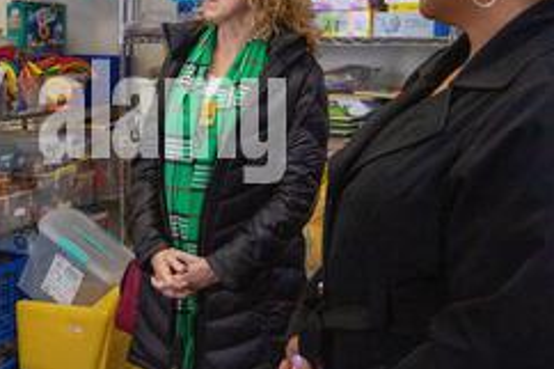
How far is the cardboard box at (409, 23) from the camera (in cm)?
292.4
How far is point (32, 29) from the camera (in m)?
3.820
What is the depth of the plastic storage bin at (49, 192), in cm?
321.4
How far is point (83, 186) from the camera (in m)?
3.416
